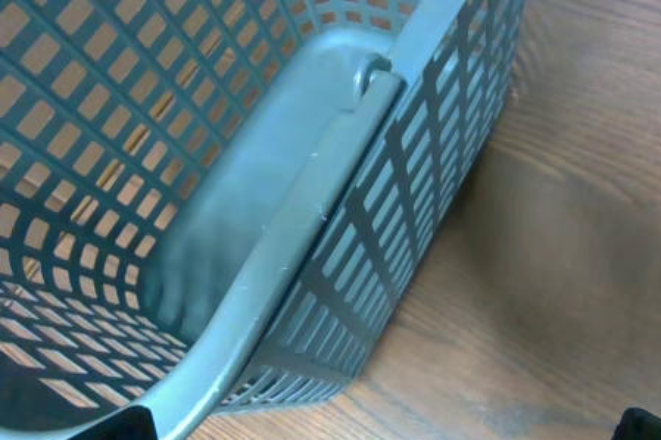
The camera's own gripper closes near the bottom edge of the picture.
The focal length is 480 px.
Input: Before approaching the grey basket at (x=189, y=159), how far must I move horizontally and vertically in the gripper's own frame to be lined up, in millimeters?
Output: 178 mm left and 34 mm down
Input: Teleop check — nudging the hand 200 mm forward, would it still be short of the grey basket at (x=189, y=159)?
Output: Yes
